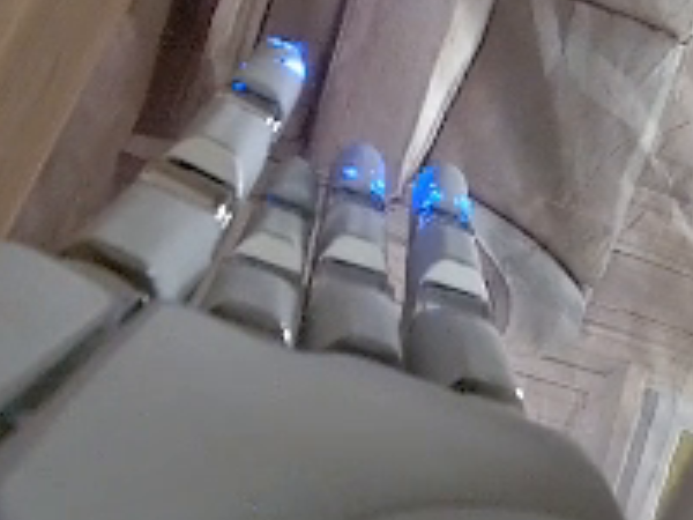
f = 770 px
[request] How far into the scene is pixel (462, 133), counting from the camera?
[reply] 57.7 centimetres
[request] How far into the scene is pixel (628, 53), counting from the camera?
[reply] 54.7 centimetres
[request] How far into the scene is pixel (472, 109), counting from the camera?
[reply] 57.6 centimetres
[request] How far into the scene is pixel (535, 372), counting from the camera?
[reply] 60.0 centimetres
